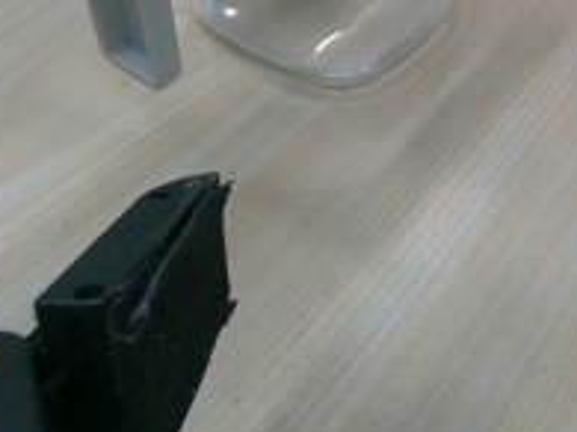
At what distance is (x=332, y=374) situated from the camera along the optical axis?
0.450 ft

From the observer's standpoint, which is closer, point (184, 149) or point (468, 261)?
point (468, 261)

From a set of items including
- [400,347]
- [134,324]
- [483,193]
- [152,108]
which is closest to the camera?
[134,324]

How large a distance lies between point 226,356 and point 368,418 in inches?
1.28

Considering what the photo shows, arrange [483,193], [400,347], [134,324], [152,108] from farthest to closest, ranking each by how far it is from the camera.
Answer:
[152,108]
[483,193]
[400,347]
[134,324]

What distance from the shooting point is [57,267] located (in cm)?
15.7

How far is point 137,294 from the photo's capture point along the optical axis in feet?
0.240

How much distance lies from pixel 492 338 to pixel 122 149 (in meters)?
0.106

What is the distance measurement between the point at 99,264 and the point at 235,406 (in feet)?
0.226

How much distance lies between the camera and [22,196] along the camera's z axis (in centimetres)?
17.0

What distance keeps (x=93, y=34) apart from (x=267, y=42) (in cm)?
5.5

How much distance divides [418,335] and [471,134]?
0.204ft

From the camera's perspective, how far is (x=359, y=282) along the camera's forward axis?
14.9 cm

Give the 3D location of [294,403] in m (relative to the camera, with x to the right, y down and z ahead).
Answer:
(0.002, 0.038, 0.135)

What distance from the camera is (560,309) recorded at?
0.461ft

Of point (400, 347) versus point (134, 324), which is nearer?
point (134, 324)

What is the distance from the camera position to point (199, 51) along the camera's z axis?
19.8 cm

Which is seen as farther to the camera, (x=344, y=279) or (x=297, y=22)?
(x=297, y=22)

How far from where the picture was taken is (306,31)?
0.193 meters

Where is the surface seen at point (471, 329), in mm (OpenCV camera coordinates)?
(41, 25, 140)

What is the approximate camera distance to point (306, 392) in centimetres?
13.6

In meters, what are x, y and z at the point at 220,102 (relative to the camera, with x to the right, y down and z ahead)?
(-0.019, -0.032, 0.185)

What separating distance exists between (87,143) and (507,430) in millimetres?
126
